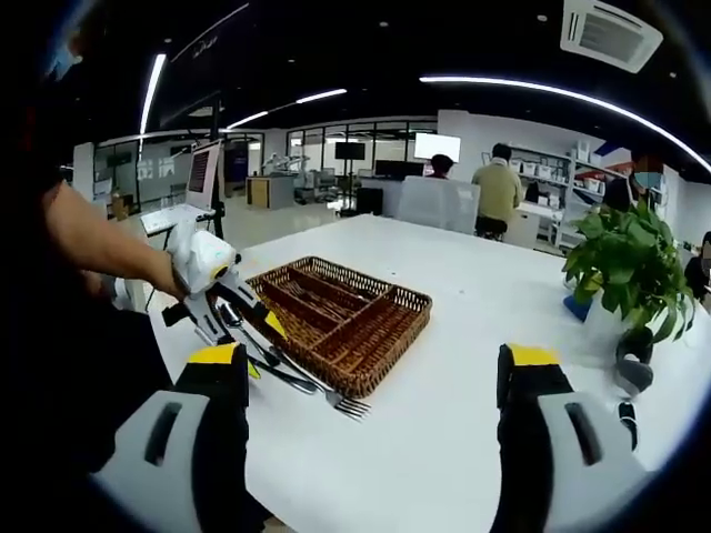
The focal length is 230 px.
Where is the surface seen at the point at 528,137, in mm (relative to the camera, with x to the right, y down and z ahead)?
(3512, -2421, 3868)

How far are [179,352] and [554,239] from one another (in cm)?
310.4

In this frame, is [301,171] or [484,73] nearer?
[484,73]

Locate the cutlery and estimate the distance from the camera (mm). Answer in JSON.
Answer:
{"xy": [294, 373], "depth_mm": 306}

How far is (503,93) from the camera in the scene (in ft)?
11.272

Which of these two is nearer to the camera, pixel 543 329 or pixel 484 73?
pixel 543 329

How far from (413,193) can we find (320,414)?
47.22 inches

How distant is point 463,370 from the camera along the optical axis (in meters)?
0.320

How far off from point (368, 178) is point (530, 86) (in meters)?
3.795

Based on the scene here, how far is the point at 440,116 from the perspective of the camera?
4909 mm

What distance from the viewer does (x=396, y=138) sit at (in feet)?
17.801

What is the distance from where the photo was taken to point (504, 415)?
59 millimetres

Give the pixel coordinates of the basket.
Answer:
[344,317]

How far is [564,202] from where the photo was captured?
372.2cm

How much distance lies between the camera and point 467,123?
4650 mm

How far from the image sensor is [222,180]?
207.09 inches

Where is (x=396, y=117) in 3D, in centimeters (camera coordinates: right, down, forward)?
(69.1, -325.1, 521.7)

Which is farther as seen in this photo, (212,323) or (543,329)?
(543,329)

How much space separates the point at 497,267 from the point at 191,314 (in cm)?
82.2
